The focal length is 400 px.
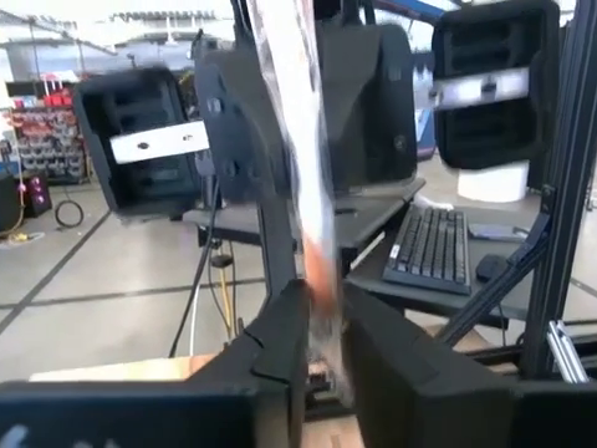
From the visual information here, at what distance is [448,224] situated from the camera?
99.2 centimetres

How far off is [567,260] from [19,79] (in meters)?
5.470

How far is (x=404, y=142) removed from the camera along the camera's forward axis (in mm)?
151

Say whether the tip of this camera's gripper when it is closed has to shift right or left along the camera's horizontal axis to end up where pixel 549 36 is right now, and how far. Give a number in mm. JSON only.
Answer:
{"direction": "right", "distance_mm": 85}

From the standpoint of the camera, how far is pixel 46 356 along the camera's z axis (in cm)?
206.5

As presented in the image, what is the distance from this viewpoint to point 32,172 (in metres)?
4.407

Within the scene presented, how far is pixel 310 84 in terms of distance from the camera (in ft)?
0.310

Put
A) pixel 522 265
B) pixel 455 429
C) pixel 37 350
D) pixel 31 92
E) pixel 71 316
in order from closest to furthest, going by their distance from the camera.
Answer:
pixel 455 429 < pixel 522 265 < pixel 37 350 < pixel 71 316 < pixel 31 92

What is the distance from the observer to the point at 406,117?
148 millimetres

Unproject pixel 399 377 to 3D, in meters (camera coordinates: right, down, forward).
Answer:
(0.016, 0.024, 0.063)

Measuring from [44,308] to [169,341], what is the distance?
3.358 ft

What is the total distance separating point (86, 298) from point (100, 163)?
289.5 centimetres

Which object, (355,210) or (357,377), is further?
(355,210)

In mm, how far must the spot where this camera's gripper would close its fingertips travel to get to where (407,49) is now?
92

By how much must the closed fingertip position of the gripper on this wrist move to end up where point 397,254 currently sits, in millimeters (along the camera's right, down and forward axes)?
(190, 41, 703)

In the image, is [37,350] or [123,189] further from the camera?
[37,350]

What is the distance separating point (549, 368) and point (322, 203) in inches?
24.81

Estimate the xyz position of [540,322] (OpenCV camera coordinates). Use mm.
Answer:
(332, 136, 559)

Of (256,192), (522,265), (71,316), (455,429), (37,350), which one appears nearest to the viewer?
(455,429)

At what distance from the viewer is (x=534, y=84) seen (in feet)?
0.515

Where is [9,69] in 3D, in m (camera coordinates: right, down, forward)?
(-3.209, -1.718, 4.336)

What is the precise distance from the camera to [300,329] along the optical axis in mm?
78

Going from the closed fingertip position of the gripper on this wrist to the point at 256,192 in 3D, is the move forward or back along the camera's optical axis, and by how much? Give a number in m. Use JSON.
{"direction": "forward", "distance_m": 0.049}

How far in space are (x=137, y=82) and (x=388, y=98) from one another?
10.0 centimetres

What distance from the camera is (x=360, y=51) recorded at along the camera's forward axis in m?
0.136

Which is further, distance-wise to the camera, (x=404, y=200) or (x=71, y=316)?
(x=71, y=316)

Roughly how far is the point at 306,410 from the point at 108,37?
195.33 inches
